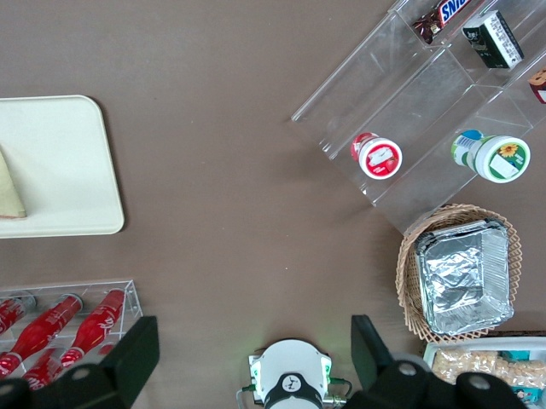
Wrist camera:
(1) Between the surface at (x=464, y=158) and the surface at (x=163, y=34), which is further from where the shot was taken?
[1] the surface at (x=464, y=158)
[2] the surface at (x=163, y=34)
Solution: 2
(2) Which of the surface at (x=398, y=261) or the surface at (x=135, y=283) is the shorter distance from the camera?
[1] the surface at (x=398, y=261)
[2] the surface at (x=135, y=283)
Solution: 1
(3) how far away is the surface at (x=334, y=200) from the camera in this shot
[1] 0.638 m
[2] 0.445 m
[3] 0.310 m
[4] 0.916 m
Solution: 1
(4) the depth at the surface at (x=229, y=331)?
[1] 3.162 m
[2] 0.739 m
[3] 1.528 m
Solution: 2
